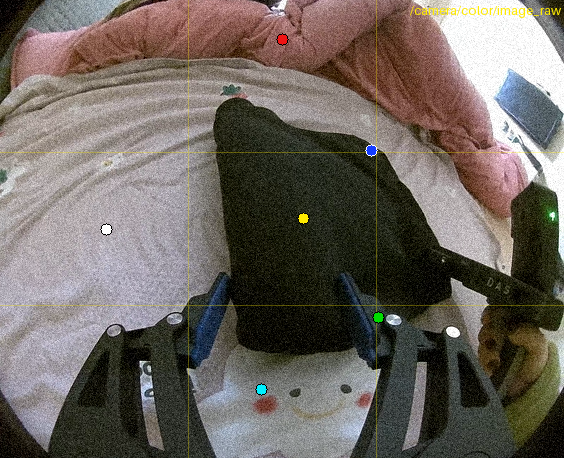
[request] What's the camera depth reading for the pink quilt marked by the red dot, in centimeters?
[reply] Looks like 33.8 cm.
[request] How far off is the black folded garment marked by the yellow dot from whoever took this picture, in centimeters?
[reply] Somewhere near 11.3 cm.
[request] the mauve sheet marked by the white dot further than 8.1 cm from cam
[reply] yep
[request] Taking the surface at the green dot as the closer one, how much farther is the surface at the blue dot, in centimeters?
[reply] The gap is 14.1 cm.
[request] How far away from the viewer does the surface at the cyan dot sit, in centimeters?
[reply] That's 9.7 cm.
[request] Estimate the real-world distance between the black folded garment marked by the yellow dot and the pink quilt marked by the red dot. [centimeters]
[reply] Straight line: 45.2 cm.
